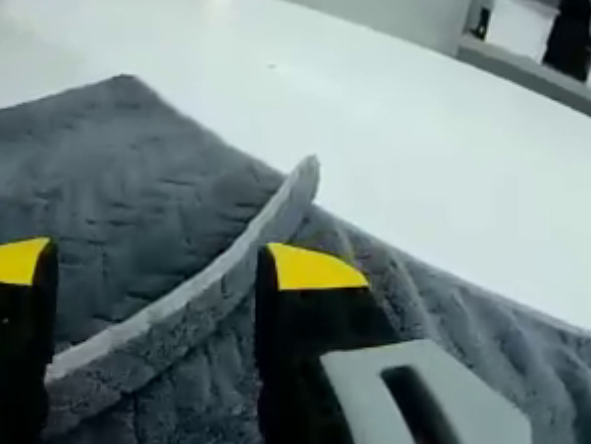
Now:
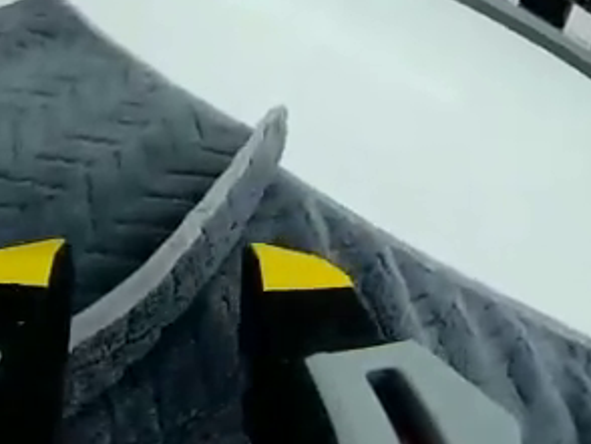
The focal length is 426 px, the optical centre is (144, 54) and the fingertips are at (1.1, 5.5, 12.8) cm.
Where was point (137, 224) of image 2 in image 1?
[212, 244]
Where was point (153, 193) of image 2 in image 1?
[226, 219]
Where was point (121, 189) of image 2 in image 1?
[202, 218]
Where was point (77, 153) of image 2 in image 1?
[168, 192]
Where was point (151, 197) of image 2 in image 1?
[225, 221]
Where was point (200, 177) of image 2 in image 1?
[254, 209]
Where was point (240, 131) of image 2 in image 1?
[283, 178]
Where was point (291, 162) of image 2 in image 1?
[325, 203]
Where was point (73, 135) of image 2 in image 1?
[163, 180]
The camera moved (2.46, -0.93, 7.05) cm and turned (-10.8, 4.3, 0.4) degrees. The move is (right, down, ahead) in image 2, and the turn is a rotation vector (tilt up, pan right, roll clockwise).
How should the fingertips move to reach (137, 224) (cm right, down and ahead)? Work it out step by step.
Match in image 1: (212, 244)
Lens distortion: too large to triangulate
Depth by eye ≈ 14.9 cm
Right of the camera ≈ -0.3 cm
Down from the camera ≈ 6.3 cm
Offset = (right, down, depth) - fingertips = (-0.3, 6.3, 14.9) - (1.1, 5.5, 12.8) = (-1.4, 0.8, 2.1) cm
Would the fingertips close on that exact spot? no
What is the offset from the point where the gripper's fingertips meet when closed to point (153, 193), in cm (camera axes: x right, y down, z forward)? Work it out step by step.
Match in image 1: (226, 219)
Lens distortion: too large to triangulate
Depth by eye ≈ 16.4 cm
Right of the camera ≈ 0.4 cm
Down from the camera ≈ 5.6 cm
Offset = (right, down, depth) - fingertips = (0.4, 5.6, 16.4) - (1.1, 5.5, 12.8) = (-0.7, 0.1, 3.6) cm
Would the fingertips close on that exact spot? no
